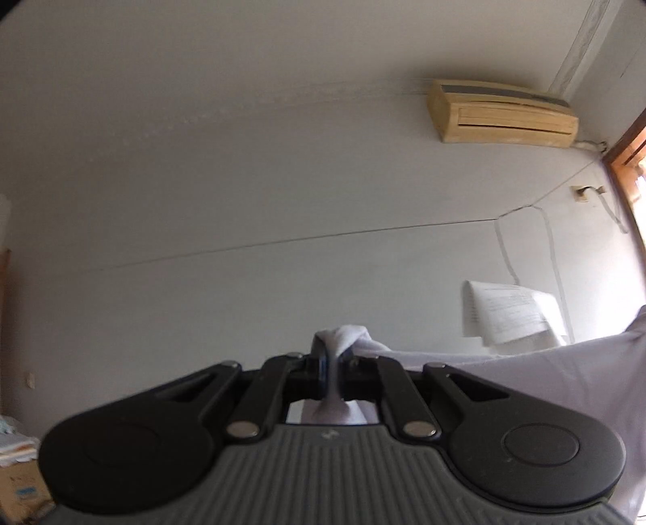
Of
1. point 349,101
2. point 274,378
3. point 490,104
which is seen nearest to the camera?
point 274,378

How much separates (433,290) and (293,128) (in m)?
0.826

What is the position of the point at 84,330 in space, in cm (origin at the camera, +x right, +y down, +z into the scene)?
(-108.5, 26.4, 98.7)

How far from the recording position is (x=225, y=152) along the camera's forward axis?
111.5cm

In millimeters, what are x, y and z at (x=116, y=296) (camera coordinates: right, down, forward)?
(-873, 106, 1009)

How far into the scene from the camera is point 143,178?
1.133 metres

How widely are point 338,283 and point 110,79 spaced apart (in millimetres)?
1268

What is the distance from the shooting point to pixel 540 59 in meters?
0.845

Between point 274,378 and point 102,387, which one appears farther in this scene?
point 102,387

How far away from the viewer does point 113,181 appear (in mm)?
1156

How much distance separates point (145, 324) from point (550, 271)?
5.005 ft

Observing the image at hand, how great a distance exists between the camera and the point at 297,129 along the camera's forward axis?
43.83 inches

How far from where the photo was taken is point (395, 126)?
108.0cm

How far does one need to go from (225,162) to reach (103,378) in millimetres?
1042

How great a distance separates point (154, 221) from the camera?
106.7cm

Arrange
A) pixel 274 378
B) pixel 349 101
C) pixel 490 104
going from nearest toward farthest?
pixel 274 378 < pixel 490 104 < pixel 349 101

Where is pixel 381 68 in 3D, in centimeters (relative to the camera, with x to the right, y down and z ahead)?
(21.7, -82.1, 100.2)

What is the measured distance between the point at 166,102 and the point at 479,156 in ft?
4.349

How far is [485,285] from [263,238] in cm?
71.8

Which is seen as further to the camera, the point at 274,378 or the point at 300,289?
the point at 300,289

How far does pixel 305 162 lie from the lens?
106.8 centimetres

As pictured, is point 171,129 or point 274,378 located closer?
point 274,378

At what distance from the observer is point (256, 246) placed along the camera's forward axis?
1.004 meters
